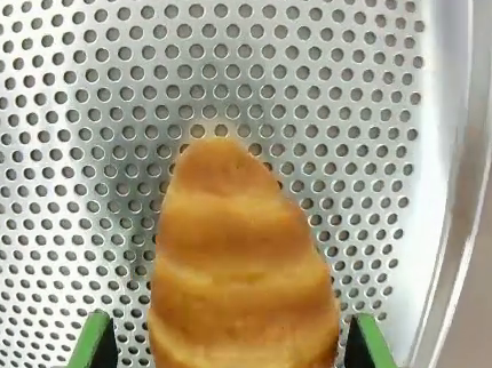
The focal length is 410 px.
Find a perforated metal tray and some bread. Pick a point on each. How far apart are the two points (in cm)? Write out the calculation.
Perforated metal tray: at (47, 62), depth ≈ 13.1 cm
Bread: at (243, 318), depth ≈ 11.9 cm
Offset in the image plane ≈ 10.8 cm
Depth offset = 13.1 − 11.9 = 1.2 cm
Total distance = √(offset in the image plane² + depth offset²) = √(10.8² + 1.2²) = 10.9 cm
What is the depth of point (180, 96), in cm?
13.9
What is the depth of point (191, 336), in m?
0.122
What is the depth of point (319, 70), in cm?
13.7
